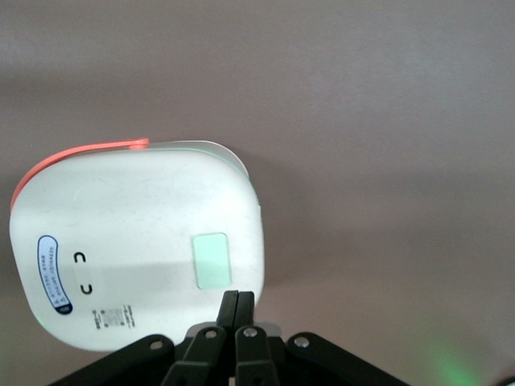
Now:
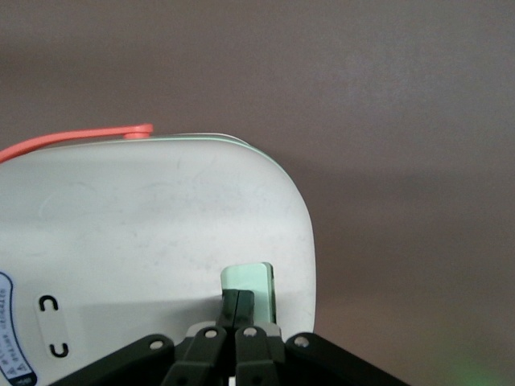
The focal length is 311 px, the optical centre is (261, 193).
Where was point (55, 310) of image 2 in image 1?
[84, 262]
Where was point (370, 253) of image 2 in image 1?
[335, 238]
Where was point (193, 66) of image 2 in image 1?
[185, 86]
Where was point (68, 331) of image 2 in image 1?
[92, 277]
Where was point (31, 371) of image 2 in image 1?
[69, 302]
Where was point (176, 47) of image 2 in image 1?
[171, 71]
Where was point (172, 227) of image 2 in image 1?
[158, 208]
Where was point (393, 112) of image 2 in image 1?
[351, 120]
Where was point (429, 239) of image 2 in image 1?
[386, 226]
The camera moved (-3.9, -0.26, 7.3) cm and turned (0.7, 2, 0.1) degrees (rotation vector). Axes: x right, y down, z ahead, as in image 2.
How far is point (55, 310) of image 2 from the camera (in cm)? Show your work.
In image 1: (84, 262)
Lens distortion: small
Corrected for the turn = (84, 262) rotated by (-0.7, -2, -0.1) degrees = (69, 268)
Parallax in y = 268 - 310 = -42 px
Pixels from centre = 268 - 193 = 75 px
Depth = (focal length * move down - pixels from centre * move ahead) / parallax = (311 * (-0.26) - 75 * 7.3) / (-42) = (-80.86 - 547.5) / (-42) = -628.36 / (-42) = 15.0 cm
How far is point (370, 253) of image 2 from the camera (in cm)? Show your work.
In image 1: (335, 238)
Lens distortion: small
Corrected for the turn = (335, 238) rotated by (-0.7, -2, -0.1) degrees = (324, 241)
Parallax in x = 324 - 370 = -46 px
Pixels from centre = 324 - 261 = 63 px
Depth = (focal length * move right - pixels from centre * move ahead) / parallax = (311 * (-3.9) - 63 * 7.3) / (-46) = (-1212.9 - 459.9) / (-46) = -1672.8 / (-46) = 36.4 cm
